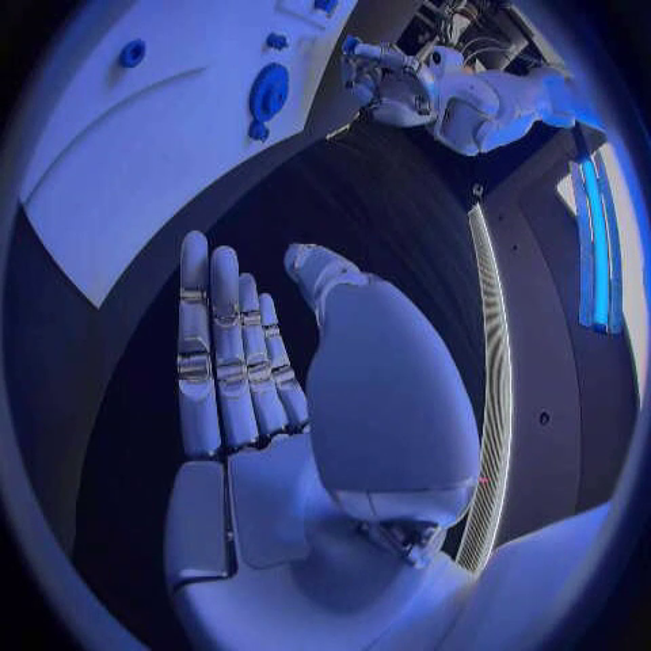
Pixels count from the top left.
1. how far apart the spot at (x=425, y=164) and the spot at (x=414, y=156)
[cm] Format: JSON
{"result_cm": 24.7}
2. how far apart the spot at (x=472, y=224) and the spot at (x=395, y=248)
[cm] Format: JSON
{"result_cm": 232.6}
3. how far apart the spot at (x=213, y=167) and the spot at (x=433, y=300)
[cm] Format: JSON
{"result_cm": 134.0}
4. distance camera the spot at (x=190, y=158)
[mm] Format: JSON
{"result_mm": 122}
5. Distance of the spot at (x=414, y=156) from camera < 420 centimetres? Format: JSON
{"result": true}
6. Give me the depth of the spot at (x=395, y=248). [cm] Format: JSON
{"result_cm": 108.7}
